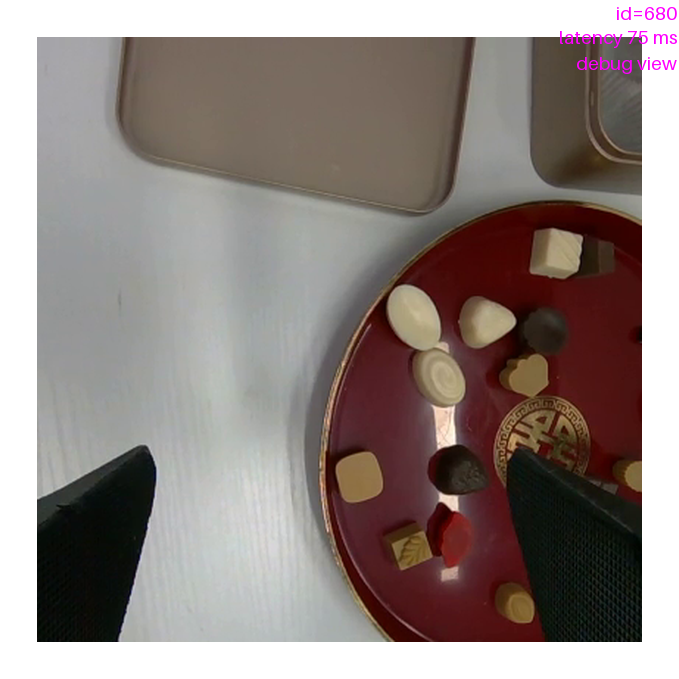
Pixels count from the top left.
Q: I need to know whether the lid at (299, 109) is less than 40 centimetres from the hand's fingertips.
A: Yes.
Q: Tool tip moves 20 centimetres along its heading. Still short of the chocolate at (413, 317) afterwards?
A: No.
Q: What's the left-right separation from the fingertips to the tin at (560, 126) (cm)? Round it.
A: 13 to the right
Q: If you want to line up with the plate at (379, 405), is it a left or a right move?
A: right
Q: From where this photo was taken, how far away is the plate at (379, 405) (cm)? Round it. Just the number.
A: 34
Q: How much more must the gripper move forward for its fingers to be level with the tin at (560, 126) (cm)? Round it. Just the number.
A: 24
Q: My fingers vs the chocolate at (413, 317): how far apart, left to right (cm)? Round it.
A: 4 to the right
